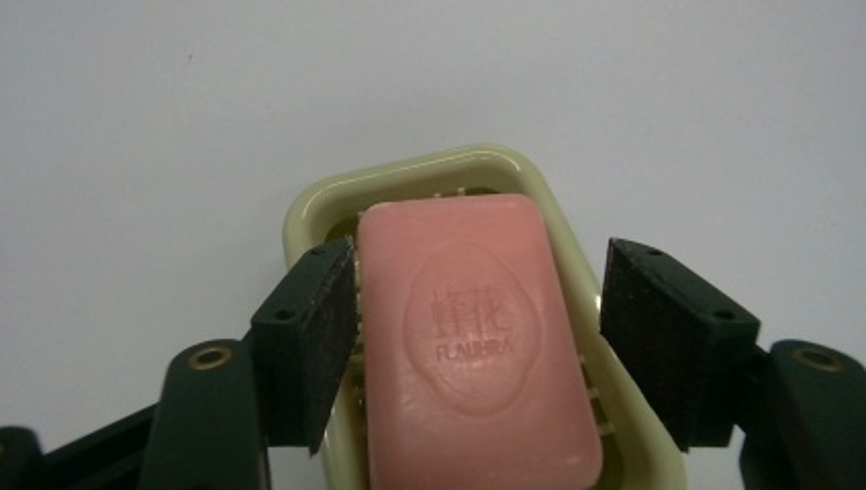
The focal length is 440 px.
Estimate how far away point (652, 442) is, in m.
0.11
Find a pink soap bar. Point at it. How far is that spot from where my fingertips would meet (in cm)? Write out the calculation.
Where the fingertips would meet: pixel (473, 270), depth: about 11.2 cm
Pink soap bar: pixel (483, 423), depth: about 7.9 cm
Ahead = object depth - fingertip depth = 7.9 - 11.2 = -3.3 cm
Right of the fingertips: about -0.1 cm
Down from the fingertips: about 2.6 cm
Straight-line distance = sqrt(ahead^2 + right^2 + down^2) = sqrt((-3.3)^2 + (-0.1)^2 + 2.6^2) = 4.2 cm
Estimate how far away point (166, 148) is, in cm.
18.1
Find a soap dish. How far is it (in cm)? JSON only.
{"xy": [478, 168], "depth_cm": 14.8}
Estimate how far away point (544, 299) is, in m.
0.09
